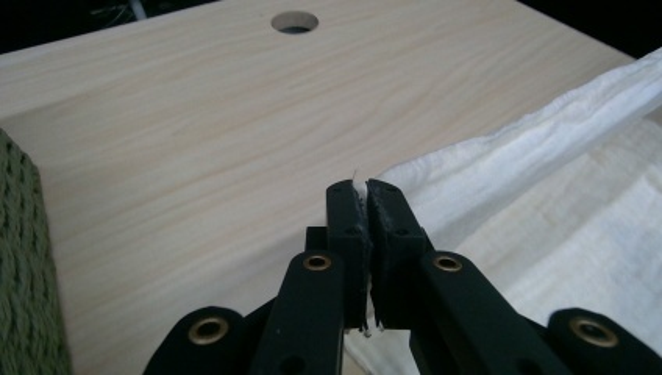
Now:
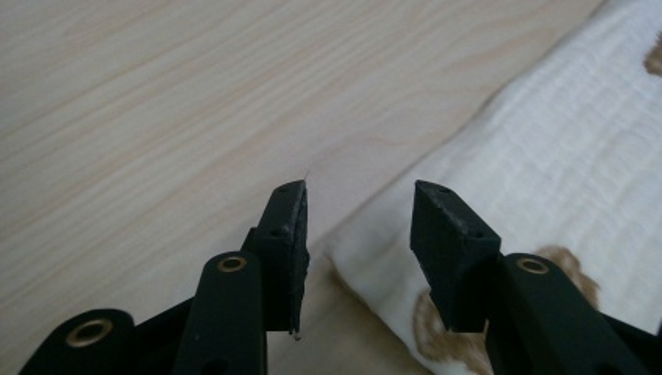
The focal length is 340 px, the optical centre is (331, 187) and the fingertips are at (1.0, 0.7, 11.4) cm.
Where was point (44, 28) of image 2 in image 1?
[159, 127]
